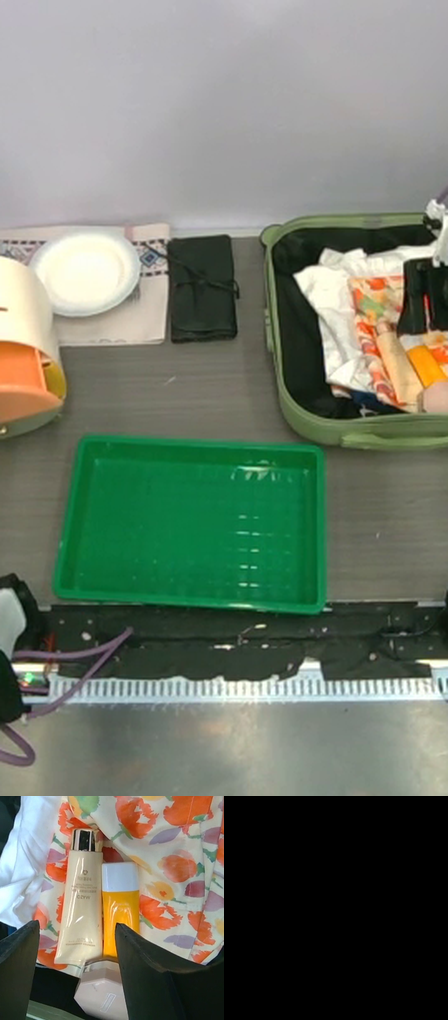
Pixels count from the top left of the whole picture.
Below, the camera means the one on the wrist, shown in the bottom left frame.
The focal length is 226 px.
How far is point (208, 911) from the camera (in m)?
0.210
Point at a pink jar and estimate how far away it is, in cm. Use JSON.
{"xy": [103, 997], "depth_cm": 21.3}
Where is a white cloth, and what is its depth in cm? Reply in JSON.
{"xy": [33, 830], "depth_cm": 23.3}
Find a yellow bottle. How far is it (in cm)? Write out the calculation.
Pixel: (120, 911)
Edges: (104, 909), (138, 908)
Size in pixels = √((138 − 104)² + (909 − 908)²) = 34 px
Actual size ≈ 3.4 cm
Distance = focal length × actual size / size in pixels = 226 × 3.4 / 34 = 22.6 cm
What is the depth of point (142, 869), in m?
0.211
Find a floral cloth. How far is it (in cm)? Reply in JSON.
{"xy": [170, 820], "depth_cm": 19.9}
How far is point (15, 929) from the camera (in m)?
0.244
